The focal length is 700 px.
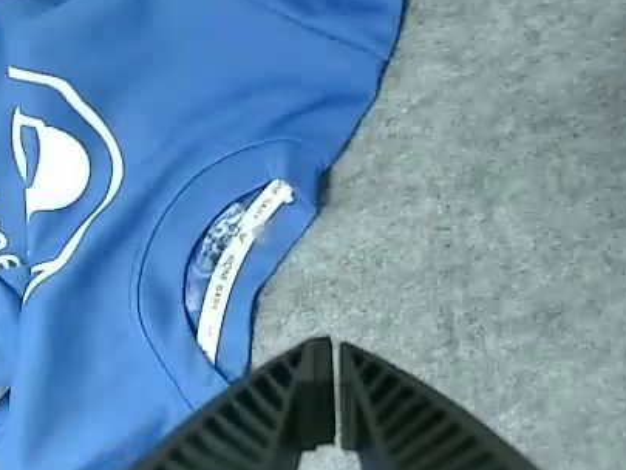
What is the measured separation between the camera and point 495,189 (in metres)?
0.27

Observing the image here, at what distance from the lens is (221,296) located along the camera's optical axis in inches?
11.09

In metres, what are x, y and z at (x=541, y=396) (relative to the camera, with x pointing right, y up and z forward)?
(0.088, -0.062, 0.267)

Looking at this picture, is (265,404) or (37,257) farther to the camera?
(37,257)

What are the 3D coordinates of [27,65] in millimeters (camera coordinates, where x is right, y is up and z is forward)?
(-114, 68, 291)

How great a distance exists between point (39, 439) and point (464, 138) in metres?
0.20

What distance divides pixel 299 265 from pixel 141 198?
68mm

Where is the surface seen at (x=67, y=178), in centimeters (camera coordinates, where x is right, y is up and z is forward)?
(-9.8, 2.3, 28.9)

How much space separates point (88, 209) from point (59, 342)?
0.05 meters

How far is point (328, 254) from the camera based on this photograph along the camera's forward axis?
0.28 meters

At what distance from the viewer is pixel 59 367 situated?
0.28m

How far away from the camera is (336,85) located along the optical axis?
27.5 cm

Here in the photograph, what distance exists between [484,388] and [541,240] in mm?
62

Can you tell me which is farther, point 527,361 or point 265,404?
point 527,361

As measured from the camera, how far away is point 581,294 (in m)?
0.26

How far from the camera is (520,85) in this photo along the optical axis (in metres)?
0.26

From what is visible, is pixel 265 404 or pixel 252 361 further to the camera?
pixel 252 361

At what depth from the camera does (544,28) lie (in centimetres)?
26.0

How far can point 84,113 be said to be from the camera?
28.8 centimetres

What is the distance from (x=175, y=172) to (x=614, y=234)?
172mm

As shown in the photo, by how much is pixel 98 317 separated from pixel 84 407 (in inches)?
1.36
